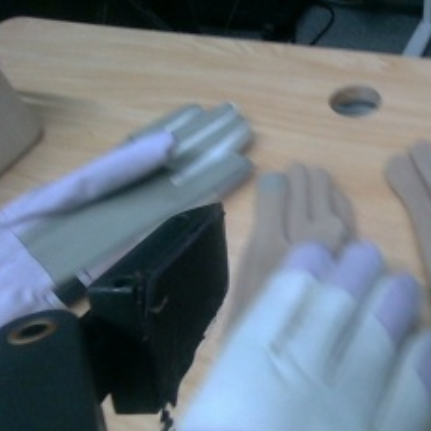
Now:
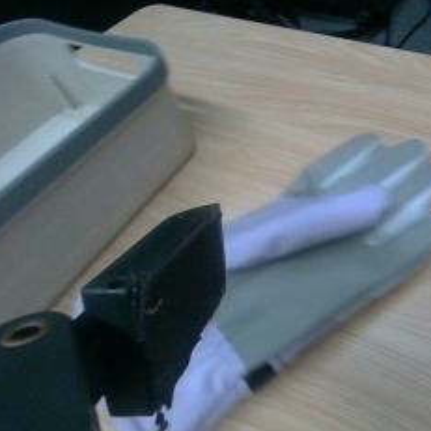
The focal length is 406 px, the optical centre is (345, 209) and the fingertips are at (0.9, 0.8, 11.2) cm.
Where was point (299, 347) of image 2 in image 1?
[105, 263]
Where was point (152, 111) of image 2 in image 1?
out of view
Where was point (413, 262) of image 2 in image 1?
[209, 192]
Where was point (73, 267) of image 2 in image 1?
out of view
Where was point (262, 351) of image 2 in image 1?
[68, 266]
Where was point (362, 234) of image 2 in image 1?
[168, 175]
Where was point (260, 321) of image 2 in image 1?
[71, 246]
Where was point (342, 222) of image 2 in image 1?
[137, 162]
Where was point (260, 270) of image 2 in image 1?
[81, 210]
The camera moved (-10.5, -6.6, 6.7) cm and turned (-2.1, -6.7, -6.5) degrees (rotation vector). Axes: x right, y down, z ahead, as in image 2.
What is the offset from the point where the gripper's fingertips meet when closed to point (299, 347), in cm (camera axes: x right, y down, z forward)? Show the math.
In image 1: (105, 263)
Lens distortion: small
With the camera's turn undone = (105, 263) rotated by (2.1, 6.7, 6.5) degrees = (162, 222)
Parallax in x = 162 - 299 = -137 px
Pixels from centre = 162 - 345 = -183 px
Depth = (focal length * move right - pixels from centre * move ahead) / parallax = (406 * (-10.5) - (-183) * 6.7) / (-137) = (-4263 - (-1226.1)) / (-137) = -3036.9 / (-137) = 22.2 cm
Right of the camera = (x - centre x) * depth / focal length = (299 - 345) * 22.2 / 406 = -2.5 cm
Down from the camera = (y - centre y) * depth / focal length = (347 - 209) * 22.2 / 406 = 7.5 cm
Offset = (right, down, depth) - fingertips = (-2.5, 7.5, 22.2) - (0.9, 0.8, 11.2) = (-3.4, 6.7, 11.0) cm
Is that point where the fingertips would close? no
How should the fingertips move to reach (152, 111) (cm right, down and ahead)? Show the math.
In image 1: out of view, so can't triangulate
Depth ≈ 29.1 cm
Right of the camera ≈ -14.0 cm
Down from the camera ≈ -7.1 cm
Offset = (right, down, depth) - fingertips = (-14.0, -7.1, 29.1) - (0.9, 0.8, 11.2) = (-14.9, -7.9, 17.9) cm
Is that point where the fingertips would close? no
